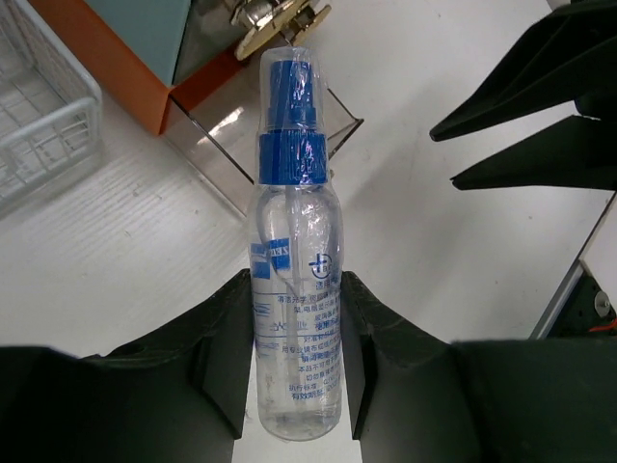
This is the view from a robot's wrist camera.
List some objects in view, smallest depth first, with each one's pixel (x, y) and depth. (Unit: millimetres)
orange box: [100, 50]; 191 mm
white plastic basket: [50, 105]; 222 mm
clear plastic box: [218, 137]; 264 mm

